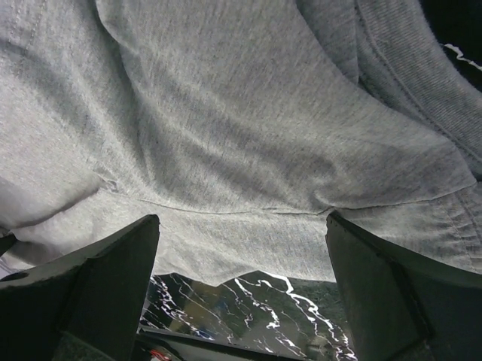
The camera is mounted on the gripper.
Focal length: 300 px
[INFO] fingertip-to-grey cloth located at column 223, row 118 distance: 2 in.
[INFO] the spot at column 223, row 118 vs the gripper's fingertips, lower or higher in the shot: Higher.
